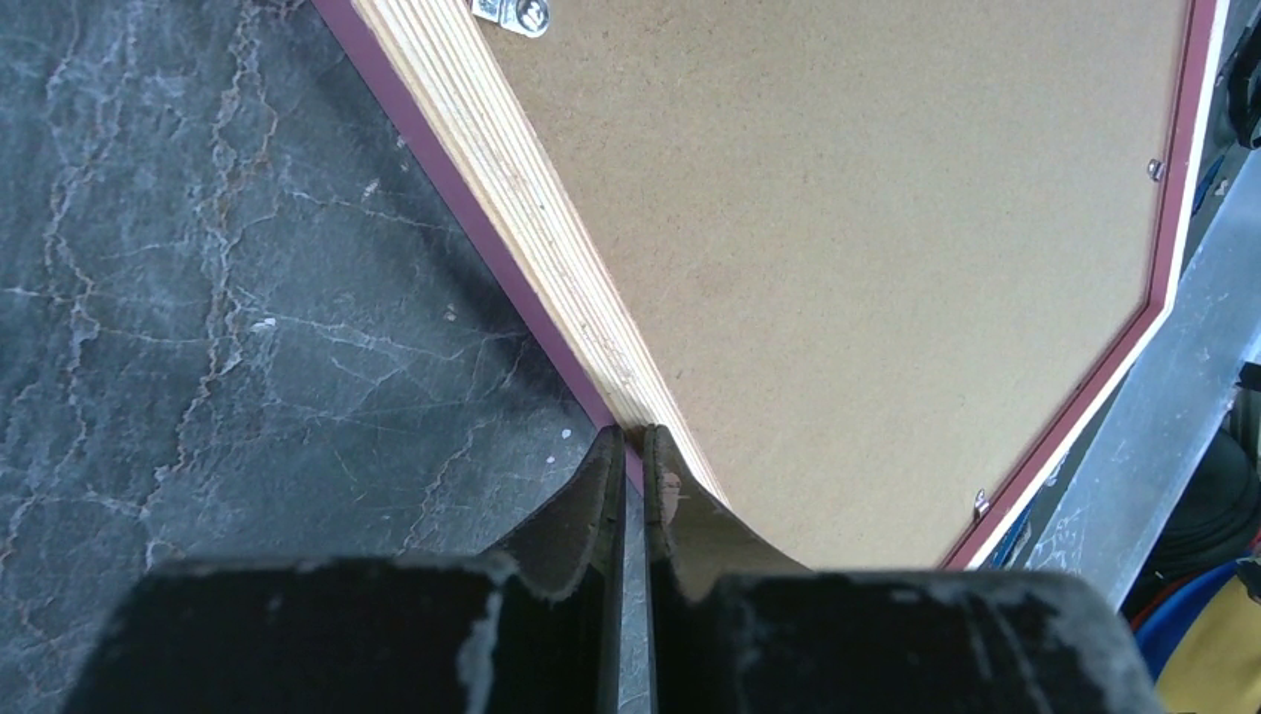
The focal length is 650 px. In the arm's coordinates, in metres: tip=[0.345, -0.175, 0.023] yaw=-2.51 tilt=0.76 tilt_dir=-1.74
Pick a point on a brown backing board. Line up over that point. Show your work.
Brown backing board: at (882, 275)
Where the gripper would land: (598, 415)
Gap right in the image ≈ 0.111 m
Gap up in the image ≈ 0.018 m
Image right, in the arm's axes = (cos(yaw), sin(yaw)) = (cos(-2.51), sin(-2.51)) = (-0.807, -0.590)
Image up, in the arm's axes = (-sin(yaw), cos(yaw)) = (0.590, -0.807)
Move = gap right * image right + gap up * image up = 0.111 * (-0.807, -0.590) + 0.018 * (0.590, -0.807) = (-0.079, -0.080) m
New position = tip + move = (0.345, -0.175) + (-0.079, -0.080) = (0.266, -0.255) m
Length of the move = sqrt((-0.079)^2 + (-0.080)^2) = 0.112 m
Lined up already (within 0.02 m)? 0.112 >= 0.02, so no
